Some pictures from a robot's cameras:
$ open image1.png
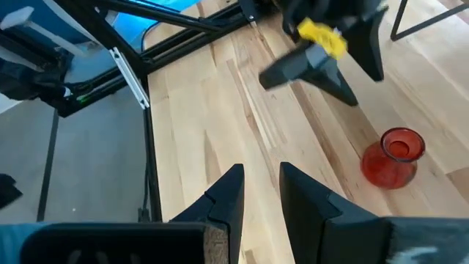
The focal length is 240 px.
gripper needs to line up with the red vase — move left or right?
Right.
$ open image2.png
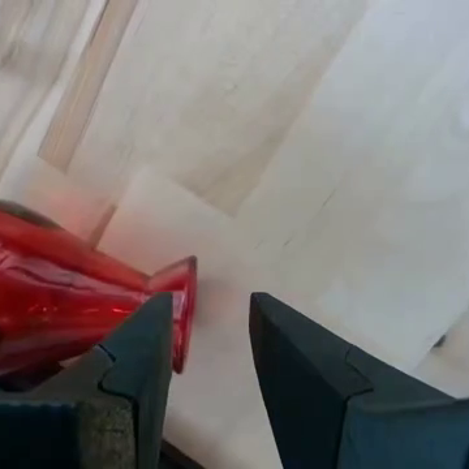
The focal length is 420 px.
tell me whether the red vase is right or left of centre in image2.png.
Left.
